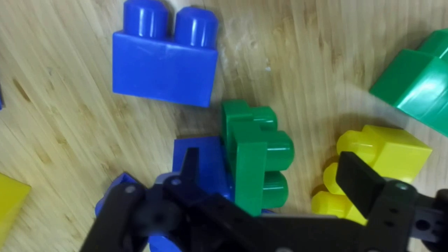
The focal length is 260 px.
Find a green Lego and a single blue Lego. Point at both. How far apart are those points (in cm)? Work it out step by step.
Green Lego: pixel (250, 157), depth ≈ 14.8 cm
Single blue Lego: pixel (165, 66), depth ≈ 15.6 cm
Offset in the image plane ≈ 7.4 cm
Depth offset = 15.6 − 14.8 = 0.8 cm
Straight-line distance = √(offset in the image plane² + depth offset²) = √(7.4² + 0.8²) = 7.4 cm
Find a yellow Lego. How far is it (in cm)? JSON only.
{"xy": [395, 154], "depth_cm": 19.0}
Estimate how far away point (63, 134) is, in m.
0.217
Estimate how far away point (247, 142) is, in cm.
14.6
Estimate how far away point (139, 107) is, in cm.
20.8
